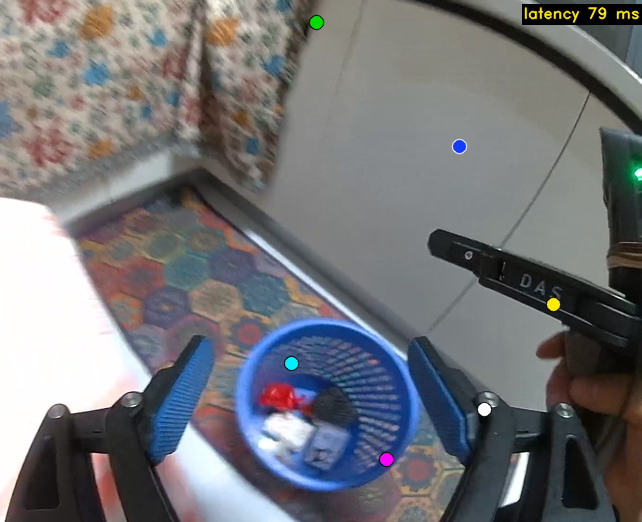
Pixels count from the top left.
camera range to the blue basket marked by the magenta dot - 33.1 centimetres
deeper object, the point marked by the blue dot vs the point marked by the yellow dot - the point marked by the blue dot
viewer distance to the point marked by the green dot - 45.8 centimetres
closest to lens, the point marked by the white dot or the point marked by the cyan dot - the point marked by the white dot
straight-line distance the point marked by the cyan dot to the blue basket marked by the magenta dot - 25.4 centimetres
